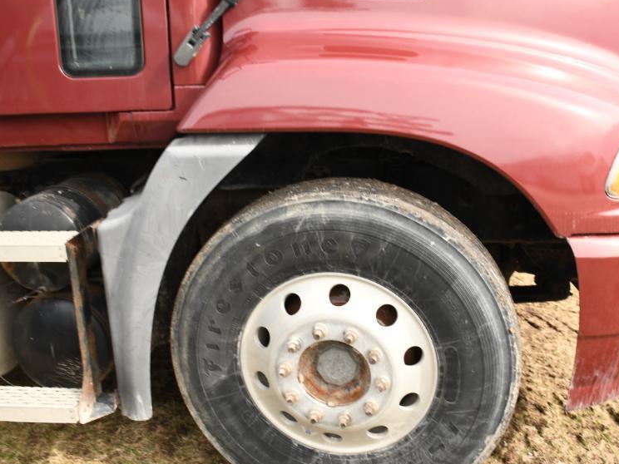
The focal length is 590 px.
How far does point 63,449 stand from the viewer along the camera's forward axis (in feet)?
7.99

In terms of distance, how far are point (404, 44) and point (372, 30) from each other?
0.43ft

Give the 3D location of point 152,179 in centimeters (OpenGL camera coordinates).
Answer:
(-50, 17, -192)

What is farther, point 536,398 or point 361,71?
point 536,398

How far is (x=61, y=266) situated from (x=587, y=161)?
5.93 feet

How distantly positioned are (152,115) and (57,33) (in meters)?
0.41

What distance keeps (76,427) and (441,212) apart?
1805 mm

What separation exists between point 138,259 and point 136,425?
3.19 ft

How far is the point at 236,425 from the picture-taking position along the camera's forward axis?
6.82 feet

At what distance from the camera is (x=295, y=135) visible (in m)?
2.06

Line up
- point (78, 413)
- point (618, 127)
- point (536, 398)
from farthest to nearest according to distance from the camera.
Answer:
point (536, 398) → point (78, 413) → point (618, 127)

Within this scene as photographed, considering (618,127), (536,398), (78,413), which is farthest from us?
(536,398)

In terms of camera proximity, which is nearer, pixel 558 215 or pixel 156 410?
pixel 558 215

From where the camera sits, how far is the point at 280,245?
1.90 metres

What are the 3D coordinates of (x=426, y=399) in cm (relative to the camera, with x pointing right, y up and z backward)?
(38, -55, -193)

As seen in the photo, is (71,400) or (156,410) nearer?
(71,400)

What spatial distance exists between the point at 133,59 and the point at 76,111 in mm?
281

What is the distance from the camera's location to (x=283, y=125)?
1.84m

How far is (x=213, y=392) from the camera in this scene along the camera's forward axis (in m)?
2.06

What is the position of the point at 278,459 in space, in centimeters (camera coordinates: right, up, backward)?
(-11, -79, -207)

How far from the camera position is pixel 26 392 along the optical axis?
2.14 meters

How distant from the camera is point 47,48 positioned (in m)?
2.07

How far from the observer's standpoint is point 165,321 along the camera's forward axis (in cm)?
228
